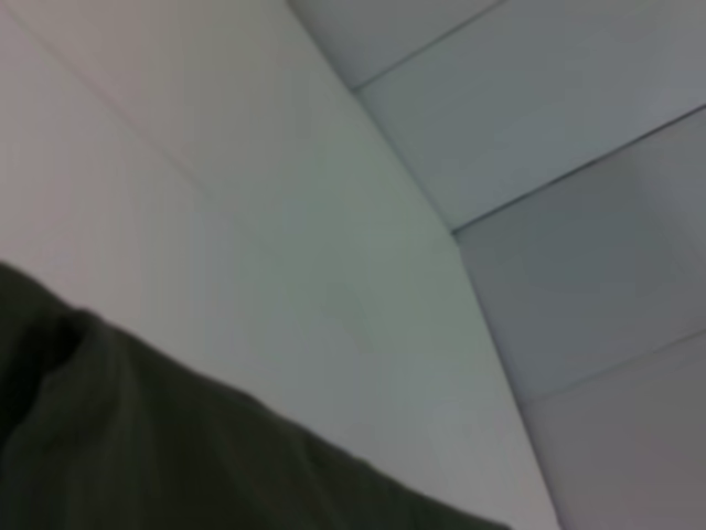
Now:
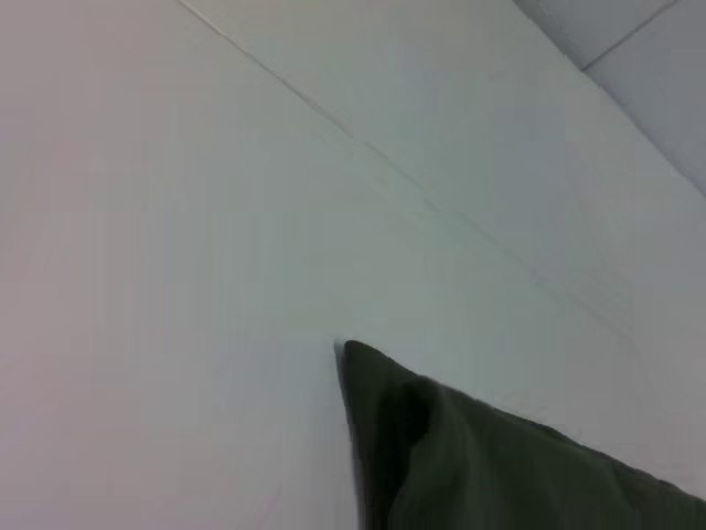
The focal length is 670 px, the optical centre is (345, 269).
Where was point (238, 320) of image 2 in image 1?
out of view
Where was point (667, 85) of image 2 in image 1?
[424, 118]
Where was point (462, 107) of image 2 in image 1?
[217, 78]
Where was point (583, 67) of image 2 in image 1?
[351, 88]
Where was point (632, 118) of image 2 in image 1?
[391, 144]
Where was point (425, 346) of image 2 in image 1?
[115, 295]
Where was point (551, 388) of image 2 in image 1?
[261, 361]
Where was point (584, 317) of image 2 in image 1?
[311, 302]
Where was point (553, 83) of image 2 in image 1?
[320, 90]
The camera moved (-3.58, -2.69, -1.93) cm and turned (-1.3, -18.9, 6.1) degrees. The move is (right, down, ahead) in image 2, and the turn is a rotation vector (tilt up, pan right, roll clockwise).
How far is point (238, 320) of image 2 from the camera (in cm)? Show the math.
In image 1: out of view, so can't triangulate
Estimated depth ≈ 24.1 cm
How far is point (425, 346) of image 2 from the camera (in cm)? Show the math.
In image 1: (115, 295)
Lens distortion: small
Corrected for the turn = (115, 295) rotated by (1.3, 18.9, -6.1) degrees = (347, 290)
Shift in x = 347 − 425 = -78 px
Pixels from centre = 347 − 345 = 2 px
Depth = (focal length × move right − pixels from centre × move ahead) ÷ shift = (670 × (-3.58) − 2 × (-1.93)) ÷ (-78) = (-2398.6 − (-3.86)) ÷ (-78) = -2394.74 ÷ (-78) = 30.7 cm
